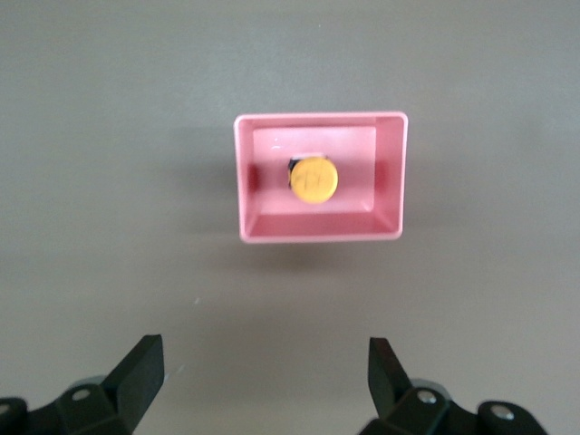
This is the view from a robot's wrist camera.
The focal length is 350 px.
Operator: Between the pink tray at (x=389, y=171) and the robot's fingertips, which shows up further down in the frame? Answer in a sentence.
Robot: The robot's fingertips are further down in the frame.
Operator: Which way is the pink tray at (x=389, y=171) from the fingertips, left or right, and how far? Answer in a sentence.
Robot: The left-right offset of the pink tray at (x=389, y=171) with respect to the end effector is 10.4 cm to the right.
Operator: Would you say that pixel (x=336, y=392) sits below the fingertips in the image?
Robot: Yes.
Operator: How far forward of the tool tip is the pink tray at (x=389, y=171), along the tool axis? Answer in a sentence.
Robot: The approach-axis offset between the TCP and the pink tray at (x=389, y=171) is 17.6 cm.
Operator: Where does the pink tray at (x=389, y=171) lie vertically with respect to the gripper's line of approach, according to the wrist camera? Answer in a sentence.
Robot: Measured in the wrist cam image, the pink tray at (x=389, y=171)'s vertical distance from the end effector's aim line is 8.4 cm up.
